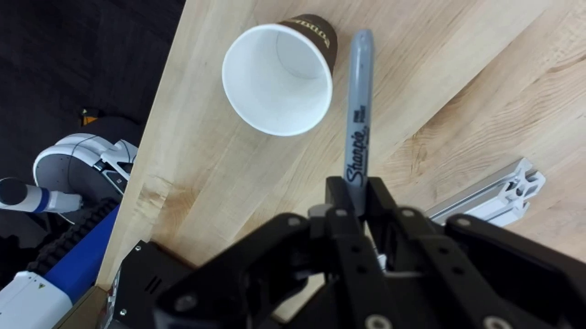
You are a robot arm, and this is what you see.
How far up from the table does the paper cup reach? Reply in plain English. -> I'd say 11 centimeters.
